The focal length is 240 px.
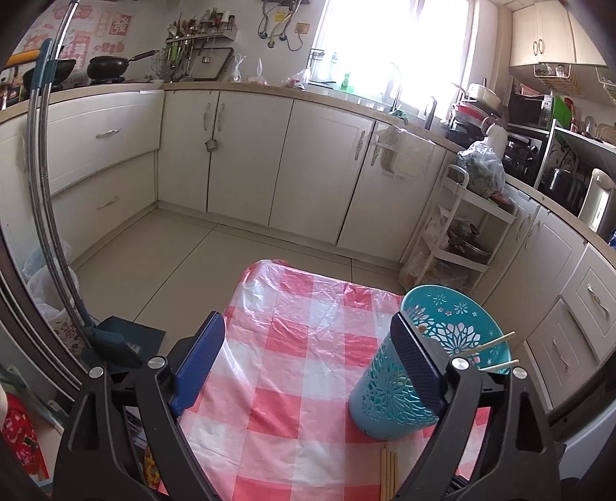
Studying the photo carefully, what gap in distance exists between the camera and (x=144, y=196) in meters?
1.095

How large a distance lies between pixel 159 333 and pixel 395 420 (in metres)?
0.769

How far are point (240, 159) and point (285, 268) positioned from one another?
84.3 centimetres

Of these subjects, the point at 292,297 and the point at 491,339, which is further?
the point at 292,297

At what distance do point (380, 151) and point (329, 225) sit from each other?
44.8 cm

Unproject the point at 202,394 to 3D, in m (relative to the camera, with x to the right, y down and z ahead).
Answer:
(-0.113, 0.156, 0.204)

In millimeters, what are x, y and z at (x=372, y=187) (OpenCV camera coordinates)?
(312, -296, 1054)

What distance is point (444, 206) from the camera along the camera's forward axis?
3.031 feet

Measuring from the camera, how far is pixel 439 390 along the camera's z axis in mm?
62

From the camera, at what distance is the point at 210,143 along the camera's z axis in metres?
1.003

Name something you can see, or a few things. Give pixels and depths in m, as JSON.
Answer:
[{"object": "white tiered rack", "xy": [458, 238], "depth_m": 0.907}, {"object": "holder", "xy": [392, 397], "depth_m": 0.161}]

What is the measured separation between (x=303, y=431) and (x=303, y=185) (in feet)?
3.379

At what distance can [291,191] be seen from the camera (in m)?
1.124

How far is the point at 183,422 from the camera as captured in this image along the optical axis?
16.9 centimetres

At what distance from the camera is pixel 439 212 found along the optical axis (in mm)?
954

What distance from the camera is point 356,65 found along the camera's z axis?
121.4cm

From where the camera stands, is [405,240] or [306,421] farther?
[405,240]

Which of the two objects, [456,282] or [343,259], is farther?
[343,259]
